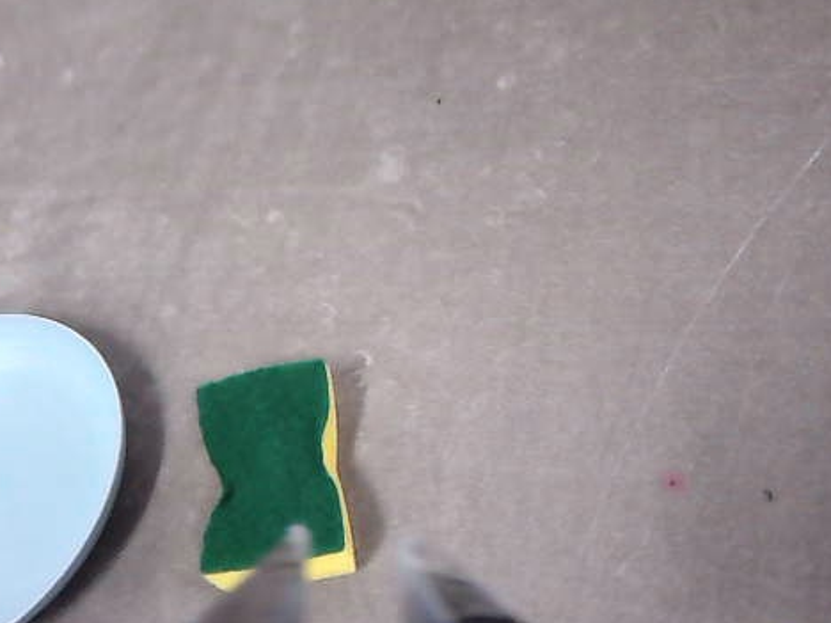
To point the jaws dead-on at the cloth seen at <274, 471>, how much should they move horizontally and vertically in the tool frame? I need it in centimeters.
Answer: 3.6 centimeters left, 9.0 centimeters down
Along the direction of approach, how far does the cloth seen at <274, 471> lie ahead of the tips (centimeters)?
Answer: 21.4 centimeters
